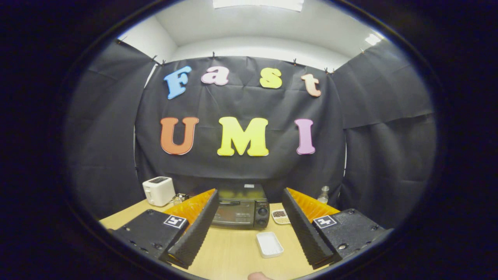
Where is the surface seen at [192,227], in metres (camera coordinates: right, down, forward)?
(-0.044, 0.071, 0.061)

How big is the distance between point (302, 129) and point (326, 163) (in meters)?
0.371

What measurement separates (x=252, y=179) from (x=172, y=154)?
0.595 m

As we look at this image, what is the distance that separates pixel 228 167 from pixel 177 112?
0.593 metres

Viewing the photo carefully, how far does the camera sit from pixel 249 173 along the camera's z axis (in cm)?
80.9

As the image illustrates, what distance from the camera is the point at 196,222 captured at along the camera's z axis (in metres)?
0.070

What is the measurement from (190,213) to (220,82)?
1.009 meters

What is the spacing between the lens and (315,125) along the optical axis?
887 mm

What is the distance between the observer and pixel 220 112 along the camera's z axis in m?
0.838

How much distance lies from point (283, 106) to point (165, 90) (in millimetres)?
1003

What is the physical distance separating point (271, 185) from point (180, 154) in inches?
26.61

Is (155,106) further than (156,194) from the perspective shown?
Yes

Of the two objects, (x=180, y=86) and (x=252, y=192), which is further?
(x=180, y=86)

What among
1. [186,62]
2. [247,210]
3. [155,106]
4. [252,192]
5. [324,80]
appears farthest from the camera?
[324,80]

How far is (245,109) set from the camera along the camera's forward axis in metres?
0.870

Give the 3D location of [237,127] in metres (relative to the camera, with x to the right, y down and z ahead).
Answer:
(-0.099, -0.120, 0.845)

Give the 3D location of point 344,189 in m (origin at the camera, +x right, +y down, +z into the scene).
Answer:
(0.827, 0.486, 0.818)

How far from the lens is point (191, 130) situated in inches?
30.87

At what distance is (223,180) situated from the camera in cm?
77.4

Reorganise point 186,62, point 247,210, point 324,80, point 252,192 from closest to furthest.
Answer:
point 247,210 → point 252,192 → point 186,62 → point 324,80

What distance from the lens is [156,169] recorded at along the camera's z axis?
2.295 feet

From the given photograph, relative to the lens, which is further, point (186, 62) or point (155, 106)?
point (186, 62)

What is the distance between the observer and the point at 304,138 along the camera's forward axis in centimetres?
86.1
